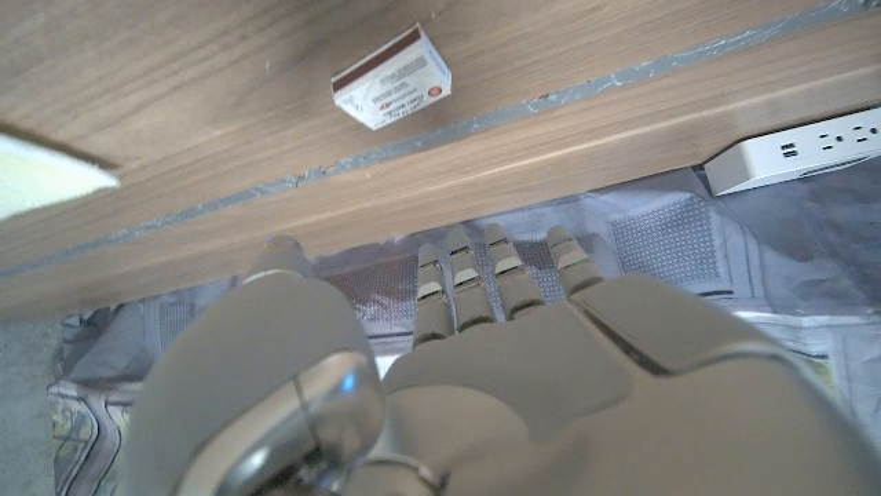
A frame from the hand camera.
Sweeping across the image from its right edge, which of the power strip or the matchbox would the gripper draw level with first? The power strip.
If you packed items into a bag while scanning the picture left to right, would the matchbox go in after the power strip? No.
Suppose a radar at the camera lens pinged once. Would the echo off the matchbox arrive before the echo off the power strip? Yes.
If the camera were focused on the matchbox, would switching to the power strip mean focusing nearer? No.
